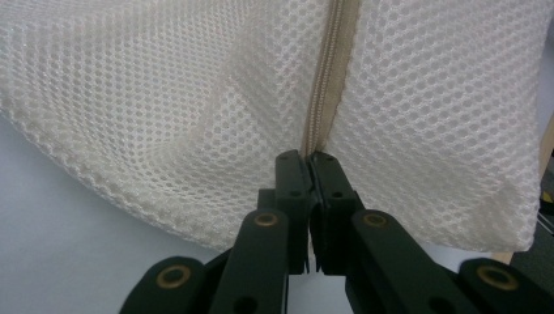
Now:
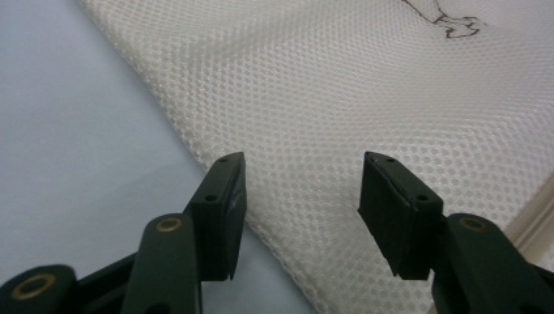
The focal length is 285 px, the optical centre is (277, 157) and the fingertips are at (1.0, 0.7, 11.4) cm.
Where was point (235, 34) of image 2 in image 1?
[91, 25]
